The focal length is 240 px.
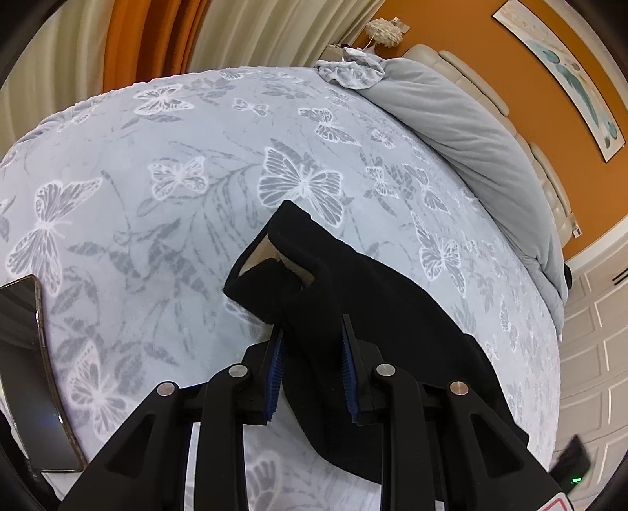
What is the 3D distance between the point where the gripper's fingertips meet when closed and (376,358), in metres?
0.05

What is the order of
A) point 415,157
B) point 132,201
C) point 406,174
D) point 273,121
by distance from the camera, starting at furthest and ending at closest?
point 415,157
point 406,174
point 273,121
point 132,201

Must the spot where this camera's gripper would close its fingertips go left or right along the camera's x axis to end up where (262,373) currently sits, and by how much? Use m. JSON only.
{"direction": "left", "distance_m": 0.018}

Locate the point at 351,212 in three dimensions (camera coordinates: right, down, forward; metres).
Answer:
(0.048, -0.069, 0.316)

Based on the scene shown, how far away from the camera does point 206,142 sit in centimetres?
25.3

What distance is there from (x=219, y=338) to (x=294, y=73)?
2.165 feet

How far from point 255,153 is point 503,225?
0.89 metres

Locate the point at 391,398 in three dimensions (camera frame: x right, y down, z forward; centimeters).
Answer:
(2.3, 4.0, 6.2)

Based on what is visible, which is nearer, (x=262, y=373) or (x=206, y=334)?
(x=262, y=373)

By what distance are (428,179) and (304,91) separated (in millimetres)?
367

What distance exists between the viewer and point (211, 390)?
64mm

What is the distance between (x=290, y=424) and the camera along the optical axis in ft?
0.54

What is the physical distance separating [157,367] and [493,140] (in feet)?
3.09

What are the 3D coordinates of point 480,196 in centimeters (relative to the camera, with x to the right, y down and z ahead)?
(59.1, -24.3, 70.1)

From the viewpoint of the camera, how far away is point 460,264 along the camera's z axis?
1.348ft

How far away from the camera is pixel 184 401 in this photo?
0.06 m

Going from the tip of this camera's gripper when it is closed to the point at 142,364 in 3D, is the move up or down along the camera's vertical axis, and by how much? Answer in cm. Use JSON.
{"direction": "down", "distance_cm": 3.9}

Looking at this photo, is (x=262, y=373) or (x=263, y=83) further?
(x=263, y=83)

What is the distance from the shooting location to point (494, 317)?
1.319 feet

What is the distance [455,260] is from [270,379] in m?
0.44

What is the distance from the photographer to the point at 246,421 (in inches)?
2.50

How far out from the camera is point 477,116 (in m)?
0.55

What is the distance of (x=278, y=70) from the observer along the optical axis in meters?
0.48

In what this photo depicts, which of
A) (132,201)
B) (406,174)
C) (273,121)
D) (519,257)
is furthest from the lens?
(519,257)

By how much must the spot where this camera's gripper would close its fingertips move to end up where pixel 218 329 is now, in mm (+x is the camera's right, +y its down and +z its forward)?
(-75, 16, 44)

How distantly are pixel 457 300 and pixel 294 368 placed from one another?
326mm

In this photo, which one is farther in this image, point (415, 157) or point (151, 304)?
point (415, 157)
